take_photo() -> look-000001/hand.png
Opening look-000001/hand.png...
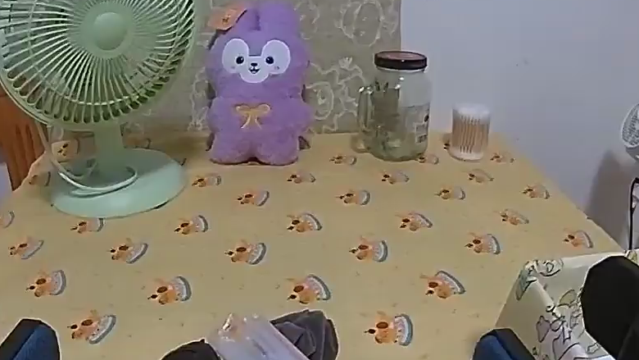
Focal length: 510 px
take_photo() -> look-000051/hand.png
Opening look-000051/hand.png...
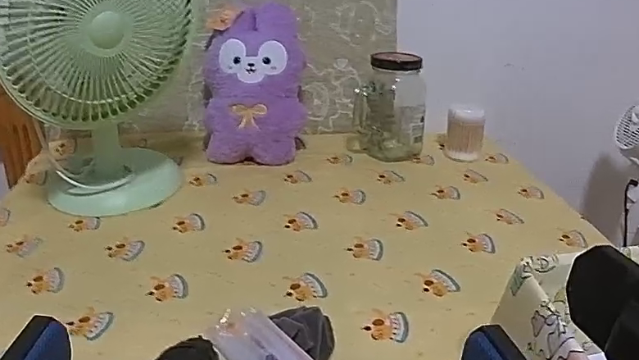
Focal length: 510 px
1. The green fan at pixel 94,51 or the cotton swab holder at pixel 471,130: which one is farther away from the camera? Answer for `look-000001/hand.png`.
The cotton swab holder.
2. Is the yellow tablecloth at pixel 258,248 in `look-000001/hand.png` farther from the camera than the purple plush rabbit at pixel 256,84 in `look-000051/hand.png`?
No.
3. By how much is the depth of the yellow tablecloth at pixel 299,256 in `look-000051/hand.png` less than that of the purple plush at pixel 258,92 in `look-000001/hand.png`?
176 mm.
